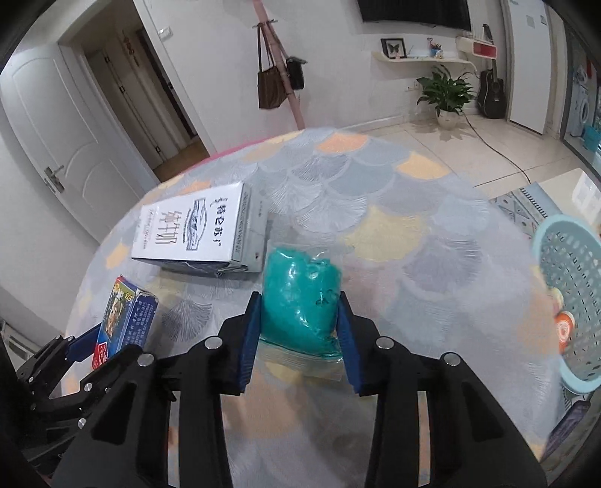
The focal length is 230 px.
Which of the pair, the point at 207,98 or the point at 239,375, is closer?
the point at 239,375

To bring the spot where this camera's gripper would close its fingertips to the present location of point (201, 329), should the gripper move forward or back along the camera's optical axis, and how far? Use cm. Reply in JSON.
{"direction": "forward", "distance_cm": 2.7}

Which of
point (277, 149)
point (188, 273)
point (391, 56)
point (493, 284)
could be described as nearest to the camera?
point (493, 284)

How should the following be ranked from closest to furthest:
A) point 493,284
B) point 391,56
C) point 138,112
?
point 493,284, point 391,56, point 138,112

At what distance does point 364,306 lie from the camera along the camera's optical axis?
0.133 meters

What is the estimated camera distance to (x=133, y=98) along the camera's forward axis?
1876mm

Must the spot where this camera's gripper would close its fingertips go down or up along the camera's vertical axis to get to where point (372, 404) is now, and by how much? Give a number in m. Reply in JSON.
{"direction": "down", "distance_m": 0.050}

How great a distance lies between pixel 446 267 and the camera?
127mm

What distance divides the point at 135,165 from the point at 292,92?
5.119ft

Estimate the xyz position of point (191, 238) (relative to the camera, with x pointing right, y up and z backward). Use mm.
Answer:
(-75, 4, -147)

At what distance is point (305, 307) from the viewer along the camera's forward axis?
10.2cm

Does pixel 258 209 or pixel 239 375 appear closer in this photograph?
pixel 239 375

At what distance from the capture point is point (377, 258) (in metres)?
0.148

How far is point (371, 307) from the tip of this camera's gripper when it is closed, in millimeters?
42

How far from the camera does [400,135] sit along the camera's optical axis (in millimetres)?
1483

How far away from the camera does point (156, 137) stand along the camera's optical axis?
2.369m

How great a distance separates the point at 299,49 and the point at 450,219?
1577 mm

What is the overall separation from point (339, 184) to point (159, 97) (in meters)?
3.220

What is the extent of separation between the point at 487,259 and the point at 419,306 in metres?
0.061

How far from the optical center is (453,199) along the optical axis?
0.505ft

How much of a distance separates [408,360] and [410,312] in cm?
6.4

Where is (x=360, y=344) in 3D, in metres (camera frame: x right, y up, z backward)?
(0.022, -0.036, -0.076)

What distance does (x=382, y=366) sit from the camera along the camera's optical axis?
6.7cm

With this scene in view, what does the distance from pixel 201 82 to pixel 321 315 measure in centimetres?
167.1

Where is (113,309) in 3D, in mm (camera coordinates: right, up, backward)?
(-138, -49, -124)

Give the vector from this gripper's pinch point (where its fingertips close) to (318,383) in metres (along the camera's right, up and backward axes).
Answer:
(0.009, -0.043, 0.014)
